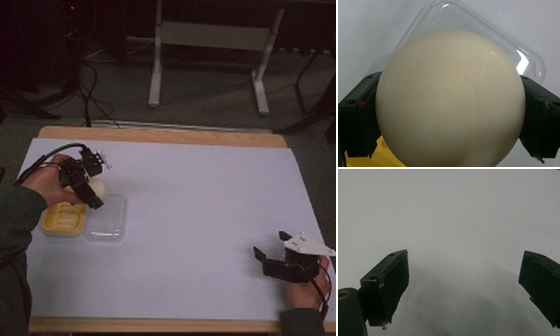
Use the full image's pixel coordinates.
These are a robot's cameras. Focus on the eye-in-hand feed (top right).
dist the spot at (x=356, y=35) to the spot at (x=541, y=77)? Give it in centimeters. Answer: About 20.3 cm
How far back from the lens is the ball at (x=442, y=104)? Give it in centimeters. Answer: About 7.0 cm
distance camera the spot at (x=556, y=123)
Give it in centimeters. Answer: About 7.4 cm
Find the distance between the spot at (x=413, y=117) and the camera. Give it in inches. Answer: About 2.8 in
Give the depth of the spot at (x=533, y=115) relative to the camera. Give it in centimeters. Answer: About 7.9 cm
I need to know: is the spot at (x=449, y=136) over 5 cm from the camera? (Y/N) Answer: Y
